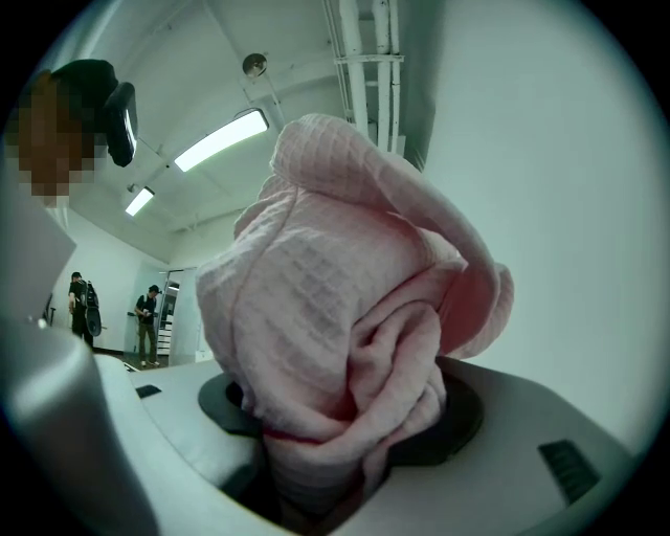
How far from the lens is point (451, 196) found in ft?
2.670

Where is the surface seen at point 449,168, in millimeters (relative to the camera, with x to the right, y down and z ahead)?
(700, -631, 767)

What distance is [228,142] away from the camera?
1068 mm

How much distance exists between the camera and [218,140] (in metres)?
1.018

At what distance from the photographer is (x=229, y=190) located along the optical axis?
217.8 cm

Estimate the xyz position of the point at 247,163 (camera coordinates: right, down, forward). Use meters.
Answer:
(-1.250, -1.461, 1.788)

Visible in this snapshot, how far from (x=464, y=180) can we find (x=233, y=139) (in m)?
1.821

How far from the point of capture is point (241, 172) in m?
1.900

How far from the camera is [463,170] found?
0.642 metres

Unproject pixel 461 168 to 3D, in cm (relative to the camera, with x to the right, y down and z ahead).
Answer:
(68.2, -55.8, 65.3)

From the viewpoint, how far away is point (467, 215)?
689 mm

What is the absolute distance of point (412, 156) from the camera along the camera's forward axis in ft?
4.501

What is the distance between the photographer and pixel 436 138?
2.734 feet
